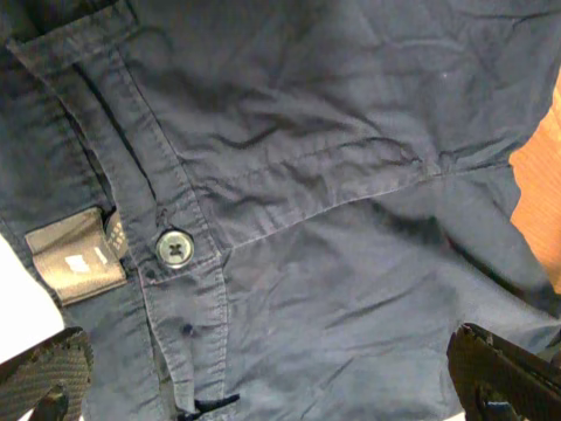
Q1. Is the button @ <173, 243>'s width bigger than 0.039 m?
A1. nope

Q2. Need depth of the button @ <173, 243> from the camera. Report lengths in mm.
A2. 188 mm

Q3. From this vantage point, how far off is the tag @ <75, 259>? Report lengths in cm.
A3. 17.0 cm

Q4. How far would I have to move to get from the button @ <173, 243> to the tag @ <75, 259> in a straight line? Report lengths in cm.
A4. 4.4 cm

